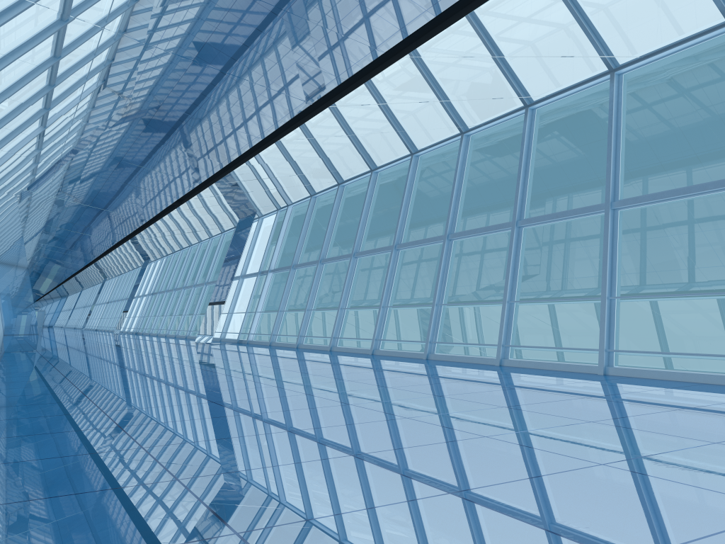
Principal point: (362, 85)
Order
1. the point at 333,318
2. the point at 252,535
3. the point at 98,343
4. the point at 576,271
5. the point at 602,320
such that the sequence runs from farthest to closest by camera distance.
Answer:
the point at 576,271, the point at 333,318, the point at 98,343, the point at 602,320, the point at 252,535

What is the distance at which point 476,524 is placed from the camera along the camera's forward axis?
7.66 feet

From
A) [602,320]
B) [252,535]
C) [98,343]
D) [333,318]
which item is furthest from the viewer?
[333,318]

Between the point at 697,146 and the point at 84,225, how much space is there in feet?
171

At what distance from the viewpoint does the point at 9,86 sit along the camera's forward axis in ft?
31.7

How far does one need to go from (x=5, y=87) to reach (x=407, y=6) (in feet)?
24.1

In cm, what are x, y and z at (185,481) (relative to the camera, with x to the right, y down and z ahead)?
(-90, 201, 304)

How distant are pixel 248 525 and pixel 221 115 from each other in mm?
7317

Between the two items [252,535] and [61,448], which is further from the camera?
[61,448]

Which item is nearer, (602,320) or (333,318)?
(602,320)

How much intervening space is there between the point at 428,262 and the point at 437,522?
4002 centimetres

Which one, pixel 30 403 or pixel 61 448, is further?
pixel 30 403

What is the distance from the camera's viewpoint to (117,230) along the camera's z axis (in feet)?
67.7

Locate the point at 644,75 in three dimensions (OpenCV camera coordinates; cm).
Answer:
(2635, -90, 5598)

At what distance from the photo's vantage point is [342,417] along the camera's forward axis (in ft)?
15.9

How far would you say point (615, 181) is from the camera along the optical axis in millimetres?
9056

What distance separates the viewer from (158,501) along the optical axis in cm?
271

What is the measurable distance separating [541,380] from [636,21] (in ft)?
14.8

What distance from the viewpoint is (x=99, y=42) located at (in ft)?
25.4

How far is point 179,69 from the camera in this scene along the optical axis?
811 centimetres

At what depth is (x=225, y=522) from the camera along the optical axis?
2415 mm

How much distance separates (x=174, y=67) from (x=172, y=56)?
1.12 ft

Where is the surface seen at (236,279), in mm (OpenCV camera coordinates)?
(-4214, 6513, 20102)
